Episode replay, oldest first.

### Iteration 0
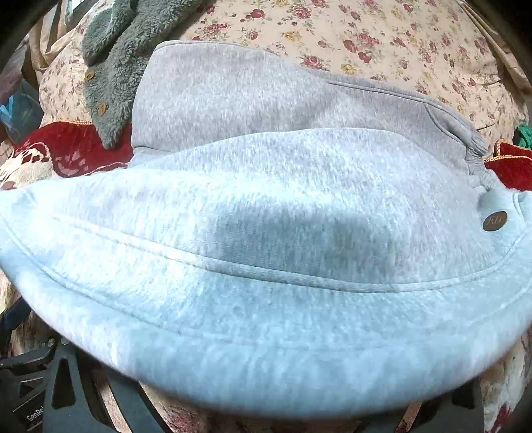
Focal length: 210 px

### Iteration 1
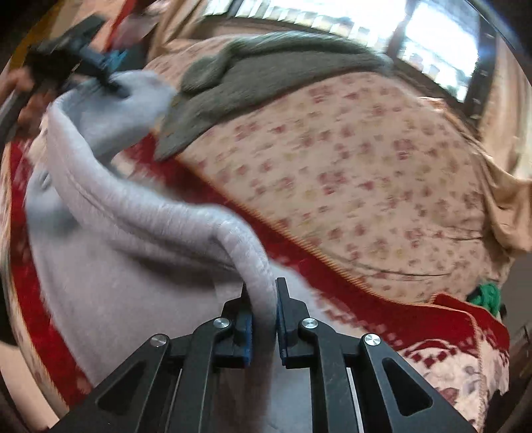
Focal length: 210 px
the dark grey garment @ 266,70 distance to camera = 434 millimetres
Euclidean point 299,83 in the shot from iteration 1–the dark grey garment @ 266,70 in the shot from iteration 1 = 100 millimetres
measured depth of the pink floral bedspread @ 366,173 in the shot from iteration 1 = 426 millimetres
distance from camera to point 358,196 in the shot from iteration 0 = 103 millimetres
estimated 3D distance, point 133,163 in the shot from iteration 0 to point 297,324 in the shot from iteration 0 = 233 millimetres
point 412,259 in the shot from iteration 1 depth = 392 millimetres
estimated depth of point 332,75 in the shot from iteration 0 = 225 millimetres
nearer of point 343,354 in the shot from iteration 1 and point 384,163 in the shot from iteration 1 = Point 343,354 in the shot from iteration 1
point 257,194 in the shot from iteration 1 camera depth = 466 millimetres
